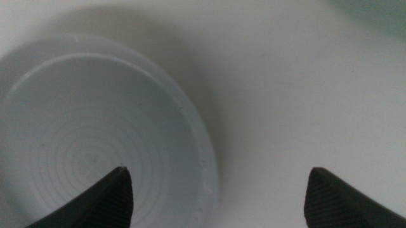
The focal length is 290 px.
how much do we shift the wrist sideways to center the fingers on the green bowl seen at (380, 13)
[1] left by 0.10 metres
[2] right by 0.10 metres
2
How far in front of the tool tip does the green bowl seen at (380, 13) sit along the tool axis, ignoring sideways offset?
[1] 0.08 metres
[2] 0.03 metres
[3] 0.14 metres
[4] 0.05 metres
1
